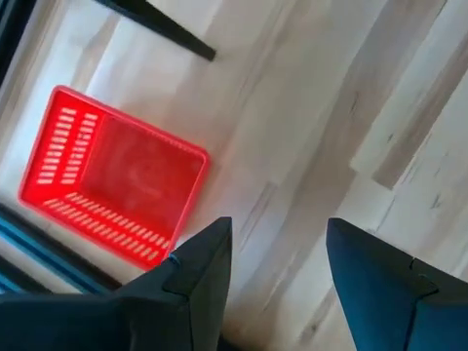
Query: How far across, left or right, is the red basket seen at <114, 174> from the jaws? Use centimeters. Count right as positive.
Result: -15.7
Query: How much approach distance remains between the fingertips and the red basket? Use centimeters.
Result: 20.9
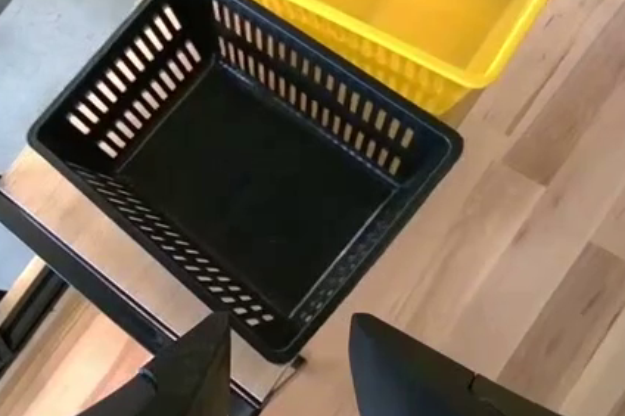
Query: How far across, left or right, is the black basket seen at <254, 158> from the jaws? Use centimeters. Positive means right.
Result: -1.1
Query: How much approach distance remains between the fingertips and the yellow basket seen at <431, 36>? Use centimeters.
Result: 18.3
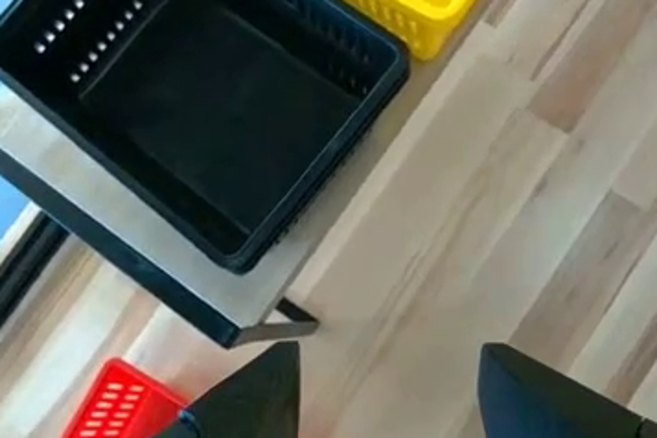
Query: How far across, left or right, is the black basket seen at <208, 72> from the jaws? Use centimeters. Use signs: + is right.
Result: -7.9
Query: How much approach distance remains between the fingertips and the black basket seen at <208, 72>? Use centimeters.
Result: 21.2
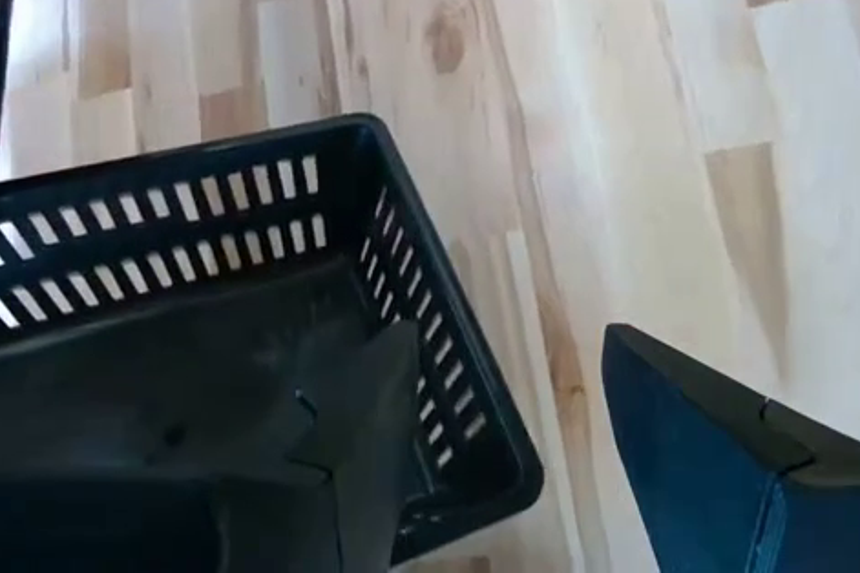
Query: How far across, left or right, is the black basket seen at <132, 234> from the jaws? Use centimeters. Count right as positive.
Result: -15.7
Query: How much approach distance remains between the fingertips and the black basket seen at <132, 234>? Use centimeters.
Result: 14.5
